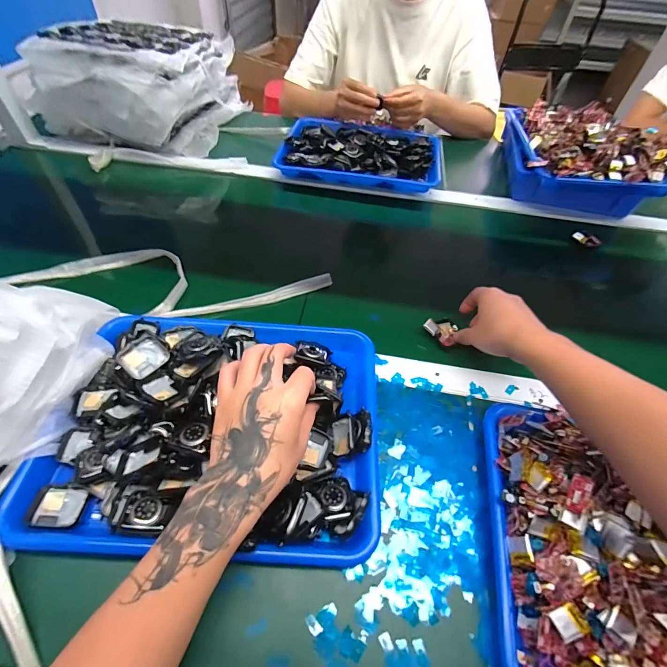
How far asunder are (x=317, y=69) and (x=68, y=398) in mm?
925

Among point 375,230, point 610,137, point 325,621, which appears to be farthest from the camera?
point 375,230

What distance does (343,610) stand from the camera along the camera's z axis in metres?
0.30

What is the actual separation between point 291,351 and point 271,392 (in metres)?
0.06

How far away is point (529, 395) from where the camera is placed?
426 mm

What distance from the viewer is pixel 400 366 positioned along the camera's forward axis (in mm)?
446

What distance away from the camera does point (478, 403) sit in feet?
1.38

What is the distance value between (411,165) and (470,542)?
62.8cm

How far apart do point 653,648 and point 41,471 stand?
0.52m

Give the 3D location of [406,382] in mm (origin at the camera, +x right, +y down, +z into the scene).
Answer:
(90, 61, 432)

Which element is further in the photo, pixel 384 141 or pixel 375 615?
pixel 384 141

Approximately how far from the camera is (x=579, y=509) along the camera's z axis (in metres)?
0.29

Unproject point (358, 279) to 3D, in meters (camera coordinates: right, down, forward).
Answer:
(0.099, -0.211, 1.386)

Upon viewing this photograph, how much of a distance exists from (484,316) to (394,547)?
254 mm

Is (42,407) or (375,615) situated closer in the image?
(375,615)

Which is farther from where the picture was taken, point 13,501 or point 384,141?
point 384,141

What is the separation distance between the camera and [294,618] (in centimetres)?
29.2

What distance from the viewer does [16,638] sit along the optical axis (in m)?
0.27

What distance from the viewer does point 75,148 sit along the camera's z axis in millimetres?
739

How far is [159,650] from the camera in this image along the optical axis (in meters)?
0.23

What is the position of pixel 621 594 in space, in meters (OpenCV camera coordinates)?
(0.214, 0.194, 0.262)

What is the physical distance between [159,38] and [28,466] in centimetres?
81.2

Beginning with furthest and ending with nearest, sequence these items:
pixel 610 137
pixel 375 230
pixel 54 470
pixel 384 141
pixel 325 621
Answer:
pixel 375 230 > pixel 384 141 > pixel 610 137 > pixel 54 470 > pixel 325 621
